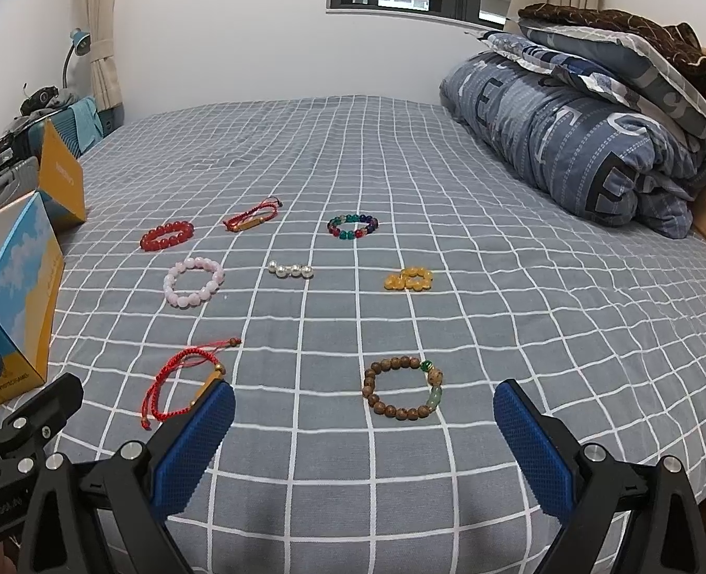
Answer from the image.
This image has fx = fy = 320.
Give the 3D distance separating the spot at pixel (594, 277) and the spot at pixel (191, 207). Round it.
61 centimetres
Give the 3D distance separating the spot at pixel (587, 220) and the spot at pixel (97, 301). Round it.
78 centimetres
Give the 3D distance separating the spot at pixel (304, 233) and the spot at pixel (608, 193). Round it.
50 centimetres
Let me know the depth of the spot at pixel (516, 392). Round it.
10 centimetres
